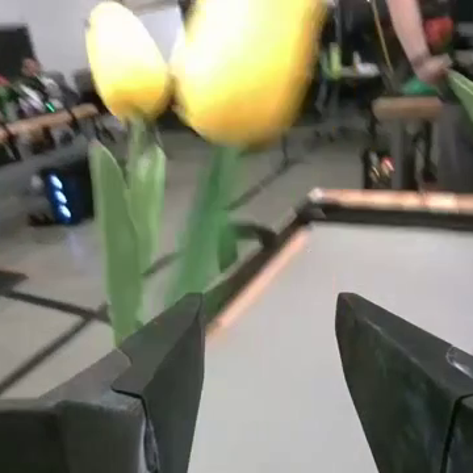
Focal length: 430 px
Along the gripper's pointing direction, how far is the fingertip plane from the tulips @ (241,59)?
1.9 cm more.

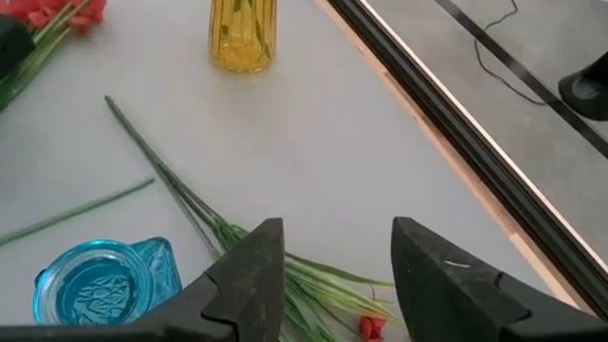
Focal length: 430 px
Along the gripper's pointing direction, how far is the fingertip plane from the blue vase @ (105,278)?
5.9 cm more.

